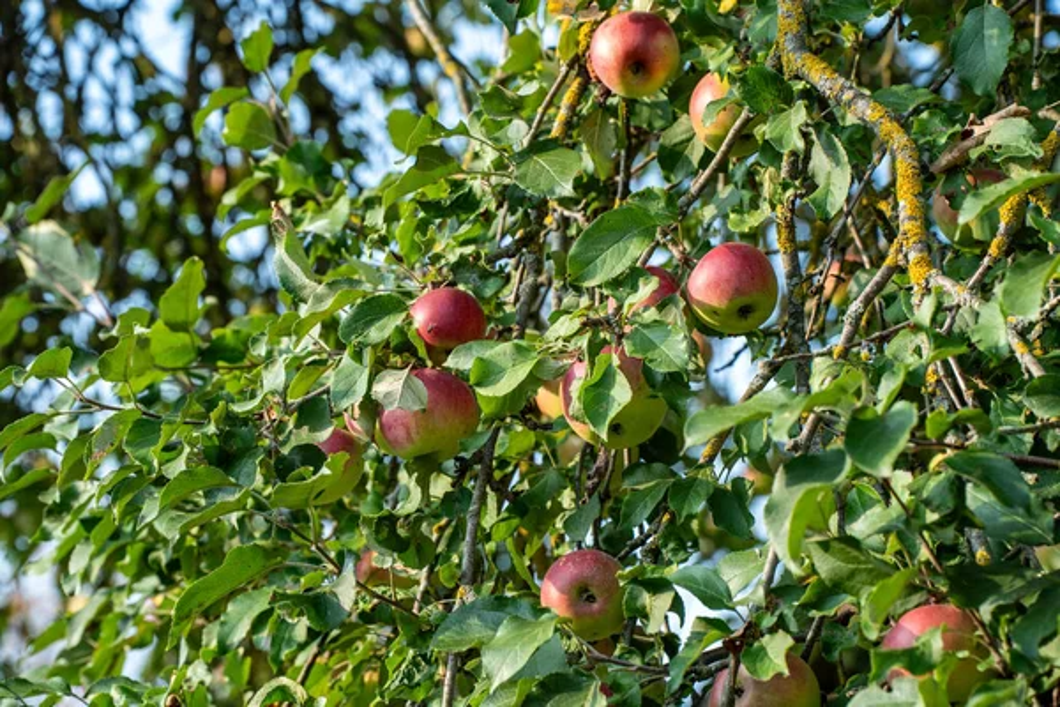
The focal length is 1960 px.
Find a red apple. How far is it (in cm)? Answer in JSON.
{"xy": [629, 416], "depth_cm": 136.6}
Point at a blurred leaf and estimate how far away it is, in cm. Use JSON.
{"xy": [223, 582], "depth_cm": 134.1}
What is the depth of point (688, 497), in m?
1.340
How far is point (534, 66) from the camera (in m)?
1.775
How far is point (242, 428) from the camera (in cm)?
140.2
